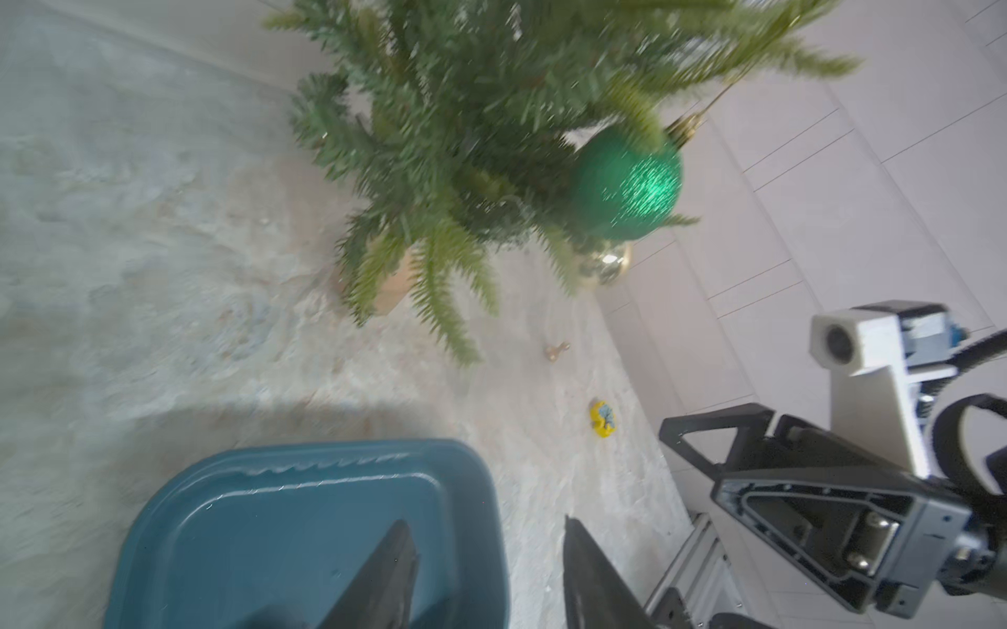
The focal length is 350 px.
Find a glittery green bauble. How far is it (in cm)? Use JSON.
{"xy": [627, 182], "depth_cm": 17.4}
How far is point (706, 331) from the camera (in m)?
0.656
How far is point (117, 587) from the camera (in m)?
0.167
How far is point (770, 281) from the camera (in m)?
0.585
